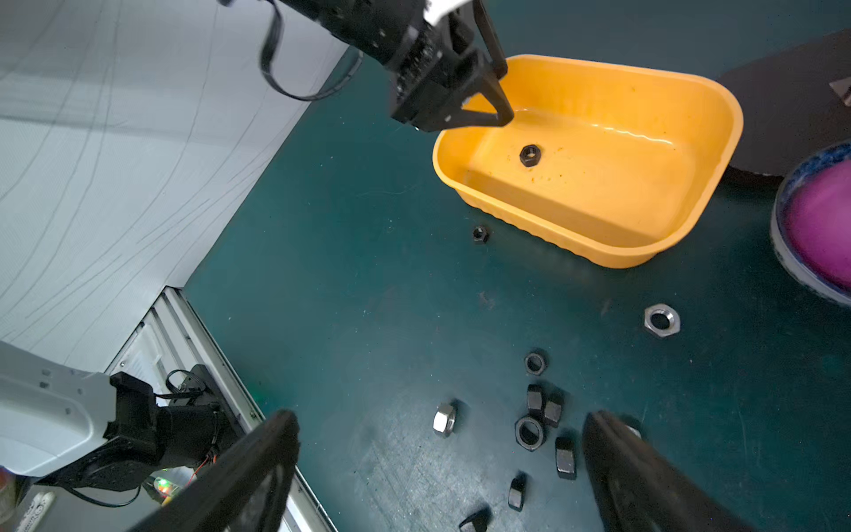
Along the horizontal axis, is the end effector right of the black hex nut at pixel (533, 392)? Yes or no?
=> no
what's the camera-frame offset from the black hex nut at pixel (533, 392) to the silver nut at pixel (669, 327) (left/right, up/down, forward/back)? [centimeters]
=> right by 10.9 cm; up by 5.5 cm; back by 1.2 cm
